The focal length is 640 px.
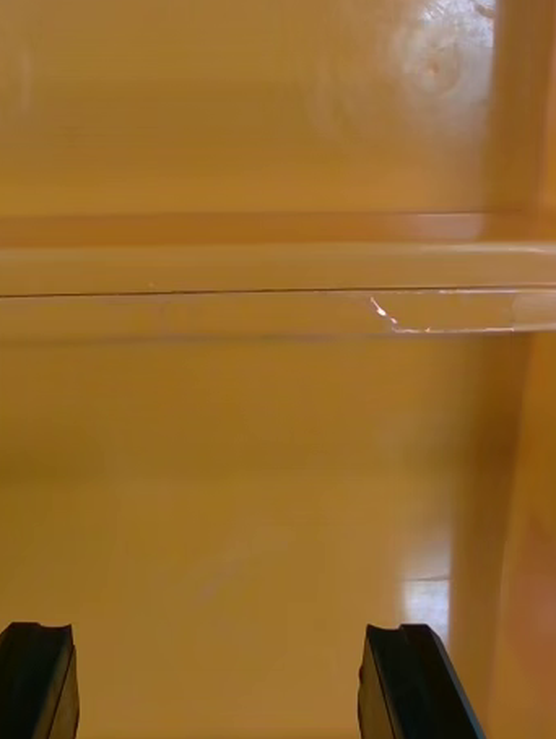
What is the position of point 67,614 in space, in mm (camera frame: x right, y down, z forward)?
(-101, 118, 307)

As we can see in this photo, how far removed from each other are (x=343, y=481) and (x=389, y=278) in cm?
12.2

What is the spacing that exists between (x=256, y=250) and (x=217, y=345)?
3.15 inches

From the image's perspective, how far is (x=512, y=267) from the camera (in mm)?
212

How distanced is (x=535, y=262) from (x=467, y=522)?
14.8 centimetres

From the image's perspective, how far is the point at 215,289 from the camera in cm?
20.4

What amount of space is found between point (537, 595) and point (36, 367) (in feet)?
0.793

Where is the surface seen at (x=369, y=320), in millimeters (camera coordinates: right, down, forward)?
(30, -16, 212)

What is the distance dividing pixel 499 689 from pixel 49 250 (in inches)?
11.90

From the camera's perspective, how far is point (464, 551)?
0.319 meters

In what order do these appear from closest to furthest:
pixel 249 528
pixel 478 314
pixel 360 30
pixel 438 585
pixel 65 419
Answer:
1. pixel 478 314
2. pixel 360 30
3. pixel 65 419
4. pixel 249 528
5. pixel 438 585

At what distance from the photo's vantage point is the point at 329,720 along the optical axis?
0.341 m

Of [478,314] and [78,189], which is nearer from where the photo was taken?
[478,314]

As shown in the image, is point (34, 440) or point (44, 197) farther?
point (34, 440)

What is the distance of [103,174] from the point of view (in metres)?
0.248

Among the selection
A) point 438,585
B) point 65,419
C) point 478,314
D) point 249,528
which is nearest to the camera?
point 478,314

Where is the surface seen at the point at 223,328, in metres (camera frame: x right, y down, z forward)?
(-0.018, -0.013, 0.208)

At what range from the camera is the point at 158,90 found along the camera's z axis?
24.1 cm

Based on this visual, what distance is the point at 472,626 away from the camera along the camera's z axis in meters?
0.333

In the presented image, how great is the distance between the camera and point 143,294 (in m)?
0.202

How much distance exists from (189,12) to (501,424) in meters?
0.220

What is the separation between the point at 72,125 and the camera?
0.792 feet

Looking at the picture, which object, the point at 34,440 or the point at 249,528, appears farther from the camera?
the point at 249,528
